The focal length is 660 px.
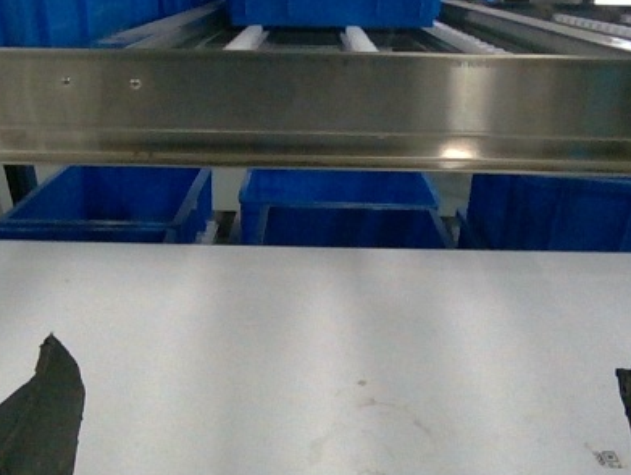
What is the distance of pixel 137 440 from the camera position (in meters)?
0.415

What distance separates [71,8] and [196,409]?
400 mm

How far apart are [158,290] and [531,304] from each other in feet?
1.055

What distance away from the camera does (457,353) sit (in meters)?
0.499

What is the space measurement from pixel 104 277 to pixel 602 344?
1.387ft

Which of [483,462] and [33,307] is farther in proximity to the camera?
[33,307]

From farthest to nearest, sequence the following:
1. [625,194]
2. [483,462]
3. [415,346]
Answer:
[625,194]
[415,346]
[483,462]

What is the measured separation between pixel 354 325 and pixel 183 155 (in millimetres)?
206

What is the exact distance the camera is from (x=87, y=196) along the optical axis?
1617 millimetres

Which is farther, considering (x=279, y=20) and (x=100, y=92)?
(x=279, y=20)

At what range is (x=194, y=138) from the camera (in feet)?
1.817

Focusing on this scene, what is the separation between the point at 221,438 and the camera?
41.8 centimetres

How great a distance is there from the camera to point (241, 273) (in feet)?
1.926

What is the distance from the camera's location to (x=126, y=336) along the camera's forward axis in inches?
19.94

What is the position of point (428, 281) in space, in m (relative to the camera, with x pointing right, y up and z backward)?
(0.100, -0.040, -0.585)

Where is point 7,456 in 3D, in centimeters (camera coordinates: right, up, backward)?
(-3.9, -2.7, -8.0)

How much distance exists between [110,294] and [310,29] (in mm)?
620

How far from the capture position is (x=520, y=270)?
605mm

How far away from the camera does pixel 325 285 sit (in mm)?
575

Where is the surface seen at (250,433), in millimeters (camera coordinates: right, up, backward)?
(-43, -128, -422)

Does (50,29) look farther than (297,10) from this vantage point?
No

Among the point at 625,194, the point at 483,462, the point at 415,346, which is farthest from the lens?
the point at 625,194

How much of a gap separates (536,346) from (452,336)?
64 mm
